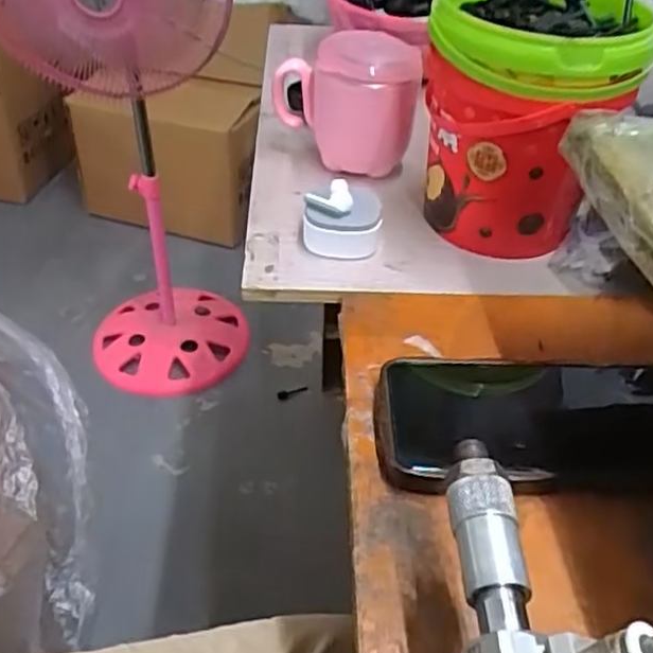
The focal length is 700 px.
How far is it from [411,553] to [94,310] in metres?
1.316

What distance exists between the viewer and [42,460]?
858 millimetres

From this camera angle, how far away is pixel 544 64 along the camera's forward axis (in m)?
0.380

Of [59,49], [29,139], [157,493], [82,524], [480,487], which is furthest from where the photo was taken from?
[29,139]

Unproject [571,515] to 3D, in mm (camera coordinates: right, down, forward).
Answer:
(115, 89, 334)

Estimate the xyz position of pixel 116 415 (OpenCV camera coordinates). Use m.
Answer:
(-0.379, 0.159, 1.272)

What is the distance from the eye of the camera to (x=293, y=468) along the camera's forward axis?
1193 millimetres

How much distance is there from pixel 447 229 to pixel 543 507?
0.222 metres

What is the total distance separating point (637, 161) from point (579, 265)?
18.1cm

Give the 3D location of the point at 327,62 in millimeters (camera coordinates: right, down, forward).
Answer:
(0, -184, 484)

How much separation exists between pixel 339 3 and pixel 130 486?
33.59 inches

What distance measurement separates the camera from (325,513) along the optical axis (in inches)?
46.23

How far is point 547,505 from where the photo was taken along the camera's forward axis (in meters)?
0.335

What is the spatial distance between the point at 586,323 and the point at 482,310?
0.061m

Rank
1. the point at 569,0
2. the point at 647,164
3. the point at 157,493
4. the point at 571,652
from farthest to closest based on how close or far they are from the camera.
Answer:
the point at 157,493 → the point at 569,0 → the point at 647,164 → the point at 571,652

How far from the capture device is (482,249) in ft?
1.580

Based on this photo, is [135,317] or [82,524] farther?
[135,317]

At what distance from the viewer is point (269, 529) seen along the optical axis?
118.8 cm

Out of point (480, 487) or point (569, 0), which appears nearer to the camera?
point (480, 487)

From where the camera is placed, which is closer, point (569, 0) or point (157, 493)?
point (569, 0)

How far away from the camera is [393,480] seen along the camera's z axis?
0.341 m

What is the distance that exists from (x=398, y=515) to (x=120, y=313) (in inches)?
47.09

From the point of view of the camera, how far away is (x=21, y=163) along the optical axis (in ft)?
5.693
